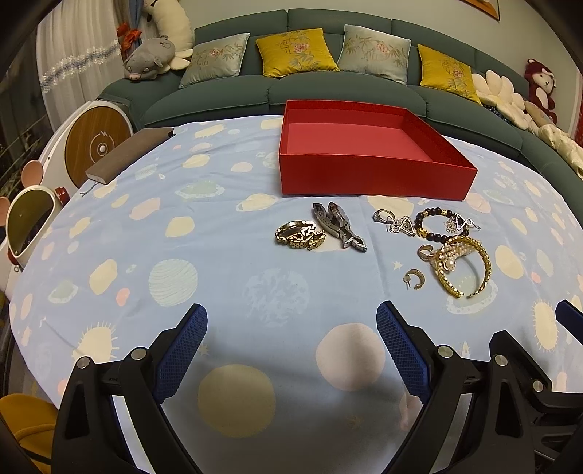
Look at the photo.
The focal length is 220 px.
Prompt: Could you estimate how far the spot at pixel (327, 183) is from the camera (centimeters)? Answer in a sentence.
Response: I'd estimate 22.8 centimeters.

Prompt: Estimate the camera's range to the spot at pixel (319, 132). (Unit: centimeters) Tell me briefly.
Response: Approximately 35.9 centimeters.

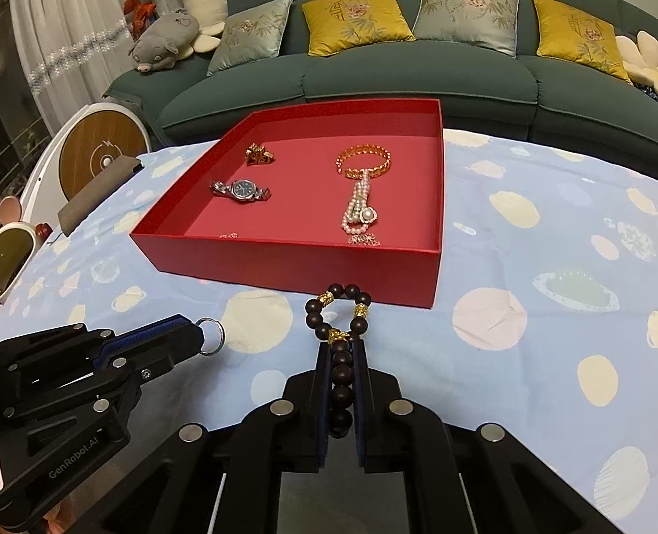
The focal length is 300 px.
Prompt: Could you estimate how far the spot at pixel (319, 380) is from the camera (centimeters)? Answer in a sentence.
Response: I'd estimate 9.0 centimeters.

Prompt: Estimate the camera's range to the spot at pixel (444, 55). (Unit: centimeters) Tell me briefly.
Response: Approximately 68.9 centimeters.

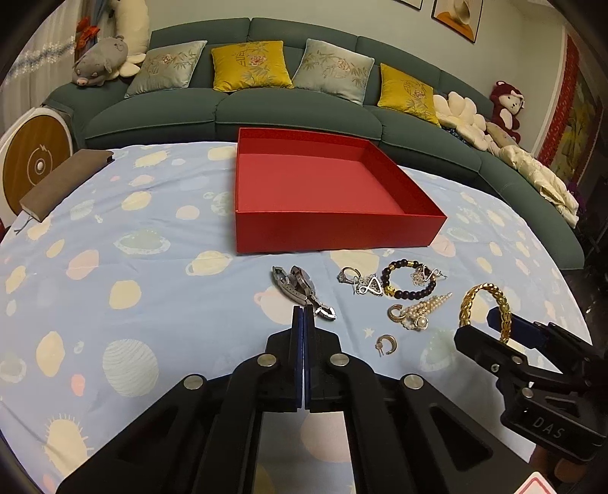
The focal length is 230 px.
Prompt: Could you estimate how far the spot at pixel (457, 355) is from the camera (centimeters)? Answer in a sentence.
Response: I'd estimate 17.6 centimeters.

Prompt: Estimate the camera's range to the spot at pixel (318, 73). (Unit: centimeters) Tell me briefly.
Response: Approximately 99.8 centimeters.

